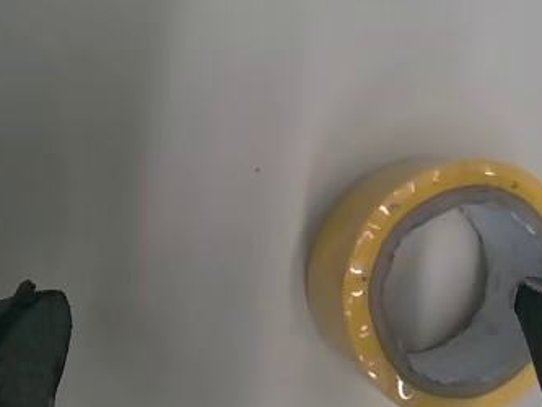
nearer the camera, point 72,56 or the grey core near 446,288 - point 72,56
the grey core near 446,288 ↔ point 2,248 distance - 7.7 centimeters
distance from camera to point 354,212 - 10.5 centimeters
